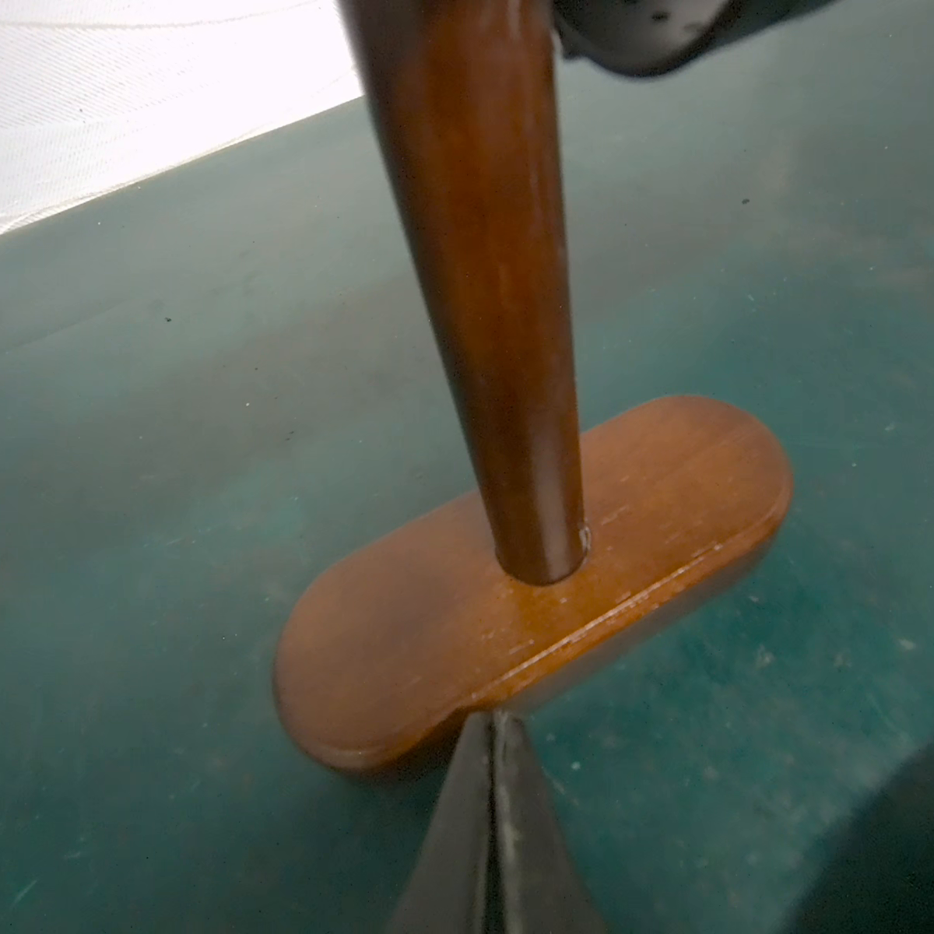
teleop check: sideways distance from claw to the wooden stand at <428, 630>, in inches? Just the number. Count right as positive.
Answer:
-0.5
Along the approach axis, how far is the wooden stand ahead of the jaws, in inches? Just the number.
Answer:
0.7
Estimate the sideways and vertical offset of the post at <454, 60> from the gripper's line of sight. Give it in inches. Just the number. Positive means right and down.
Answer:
-0.1, -3.8
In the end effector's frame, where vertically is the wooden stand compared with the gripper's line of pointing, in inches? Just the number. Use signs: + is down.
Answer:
-0.3
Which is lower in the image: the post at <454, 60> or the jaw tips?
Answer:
the jaw tips
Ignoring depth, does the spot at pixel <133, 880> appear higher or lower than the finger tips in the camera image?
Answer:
lower
